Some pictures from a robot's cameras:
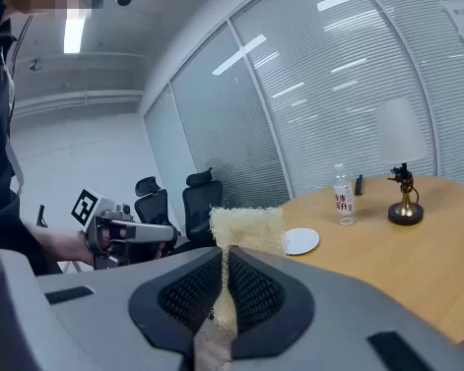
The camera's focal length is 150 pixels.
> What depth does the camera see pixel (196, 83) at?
4.5 feet
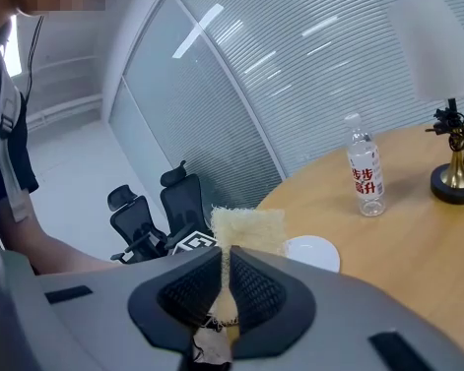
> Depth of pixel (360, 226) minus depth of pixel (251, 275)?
0.6 feet
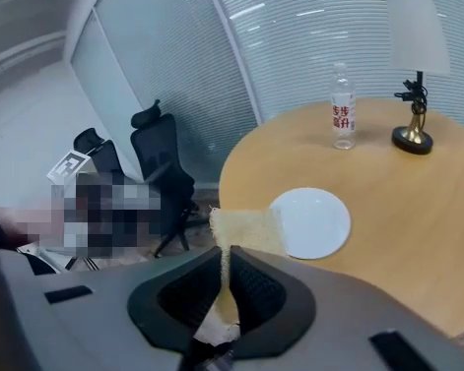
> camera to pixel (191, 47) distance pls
2.4 feet
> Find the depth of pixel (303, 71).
2.1 feet
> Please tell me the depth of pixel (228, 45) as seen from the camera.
2.3 feet
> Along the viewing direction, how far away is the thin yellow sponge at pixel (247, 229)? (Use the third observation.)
0.4 feet
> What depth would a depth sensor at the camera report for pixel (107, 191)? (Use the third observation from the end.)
6.4 feet
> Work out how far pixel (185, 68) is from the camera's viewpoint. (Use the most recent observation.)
2.8 feet
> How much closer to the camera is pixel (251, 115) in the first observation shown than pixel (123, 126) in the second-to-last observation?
1.7 feet
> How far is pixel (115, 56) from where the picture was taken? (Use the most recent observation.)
2.9 feet
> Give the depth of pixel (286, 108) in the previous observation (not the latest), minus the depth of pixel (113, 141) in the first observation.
-4.3 feet
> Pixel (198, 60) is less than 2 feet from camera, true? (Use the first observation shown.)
No
